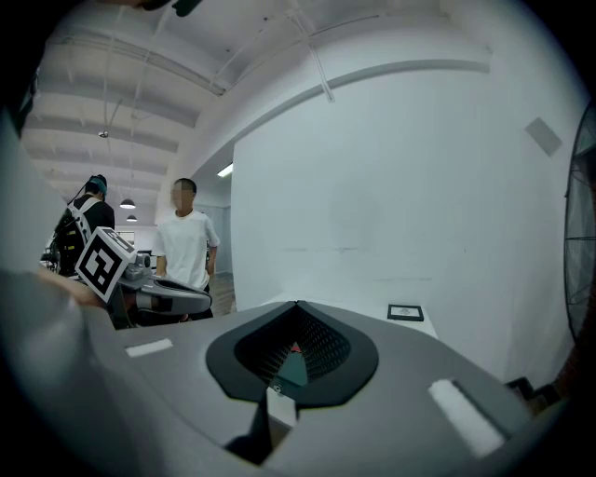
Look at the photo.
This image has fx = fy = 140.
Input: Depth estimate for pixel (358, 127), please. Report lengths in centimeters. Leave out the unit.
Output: 60.5
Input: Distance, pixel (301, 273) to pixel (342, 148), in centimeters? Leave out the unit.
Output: 72.3
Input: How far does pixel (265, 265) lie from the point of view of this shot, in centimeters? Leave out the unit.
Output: 93.7
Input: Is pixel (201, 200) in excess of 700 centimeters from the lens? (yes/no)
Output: No
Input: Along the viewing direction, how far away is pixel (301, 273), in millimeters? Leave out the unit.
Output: 794
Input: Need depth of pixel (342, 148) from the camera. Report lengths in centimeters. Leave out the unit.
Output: 65.7
